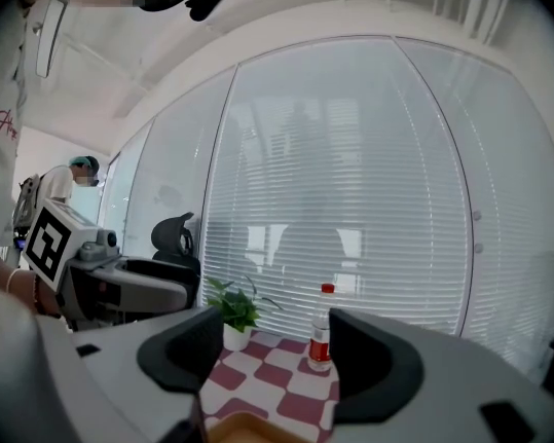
Comparing the spot at pixel [358, 159] and the spot at pixel [198, 210], the more distant object is the spot at pixel [198, 210].
Comparing the spot at pixel [257, 158] and the spot at pixel [306, 259], the more distant object is the spot at pixel [257, 158].
From the lens, the spot at pixel [268, 327] is about 497 mm away.
